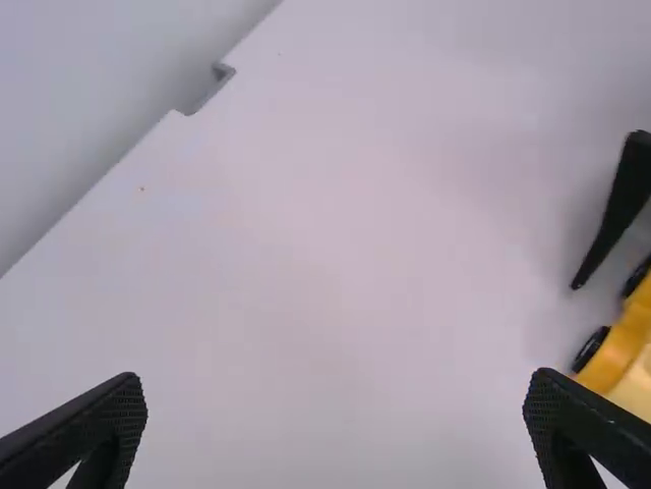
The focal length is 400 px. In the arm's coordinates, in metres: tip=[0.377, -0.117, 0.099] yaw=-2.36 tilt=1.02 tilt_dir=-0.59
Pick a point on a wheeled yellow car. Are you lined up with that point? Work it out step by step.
Wheeled yellow car: at (623, 341)
Spot straight below the gripper: (413, 440)
Gap right in the image ~ 0.098 m
Gap up in the image ~ 0.034 m
Image right, in the arm's axes = (cos(yaw), sin(yaw)) = (cos(-2.36), sin(-2.36)) = (-0.710, -0.704)
Image up, in the arm's axes = (-sin(yaw), cos(yaw)) = (0.704, -0.710)
Move = gap right * image right + gap up * image up = 0.098 * (-0.710, -0.704) + 0.034 * (0.704, -0.710) = (-0.046, -0.093) m
Target = tip + move = (0.377, -0.117) + (-0.046, -0.093) = (0.331, -0.210) m
Length of the move = sqrt((-0.046)**2 + (-0.093)**2) = 0.104 m
Lined up (within 0.02 m)? 0.104 >= 0.02, so no
